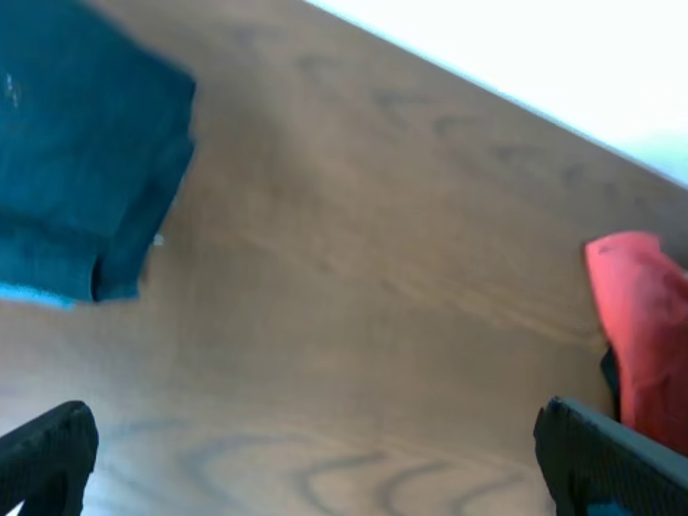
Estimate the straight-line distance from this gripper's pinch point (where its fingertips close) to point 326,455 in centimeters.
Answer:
42.4

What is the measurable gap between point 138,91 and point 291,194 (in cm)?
19.7

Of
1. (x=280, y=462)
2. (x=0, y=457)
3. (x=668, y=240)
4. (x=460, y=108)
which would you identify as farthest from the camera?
(x=668, y=240)

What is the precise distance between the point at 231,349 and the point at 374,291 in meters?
0.180

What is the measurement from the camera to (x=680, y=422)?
67.0 cm

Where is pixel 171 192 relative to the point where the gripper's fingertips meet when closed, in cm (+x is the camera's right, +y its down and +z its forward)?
(-15.1, -9.3, 31.9)

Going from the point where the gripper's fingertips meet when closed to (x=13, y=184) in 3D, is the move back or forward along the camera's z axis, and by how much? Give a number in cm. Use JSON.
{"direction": "forward", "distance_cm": 26.0}

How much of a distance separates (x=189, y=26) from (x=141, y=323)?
0.341m

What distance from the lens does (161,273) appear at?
452 millimetres

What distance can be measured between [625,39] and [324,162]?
41.0cm

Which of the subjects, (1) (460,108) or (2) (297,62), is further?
(1) (460,108)

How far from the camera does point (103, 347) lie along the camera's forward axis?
41.6 centimetres

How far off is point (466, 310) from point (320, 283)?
7.91 inches

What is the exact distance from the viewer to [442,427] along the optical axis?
0.548 m

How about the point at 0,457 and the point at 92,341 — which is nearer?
the point at 0,457

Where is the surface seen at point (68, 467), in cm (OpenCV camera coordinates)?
(-5.1, 3.9, 8.3)

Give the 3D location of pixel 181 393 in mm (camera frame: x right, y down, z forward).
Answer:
(-156, 129, 436)

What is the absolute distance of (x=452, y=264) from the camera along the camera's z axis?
606 mm

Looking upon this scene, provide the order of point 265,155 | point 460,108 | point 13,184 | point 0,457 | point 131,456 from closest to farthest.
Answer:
1. point 0,457
2. point 13,184
3. point 131,456
4. point 265,155
5. point 460,108

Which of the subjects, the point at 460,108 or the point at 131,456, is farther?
the point at 460,108

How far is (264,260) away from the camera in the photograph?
0.501 m

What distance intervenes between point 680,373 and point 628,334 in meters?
0.095

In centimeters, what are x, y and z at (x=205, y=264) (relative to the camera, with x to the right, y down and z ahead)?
(-14.3, 0.7, 47.3)

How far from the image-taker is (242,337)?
1.552 feet

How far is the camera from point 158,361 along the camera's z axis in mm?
433

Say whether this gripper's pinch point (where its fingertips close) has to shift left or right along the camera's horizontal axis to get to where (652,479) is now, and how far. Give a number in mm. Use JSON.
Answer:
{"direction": "right", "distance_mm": 50}

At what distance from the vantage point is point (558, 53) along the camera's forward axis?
2.074 ft
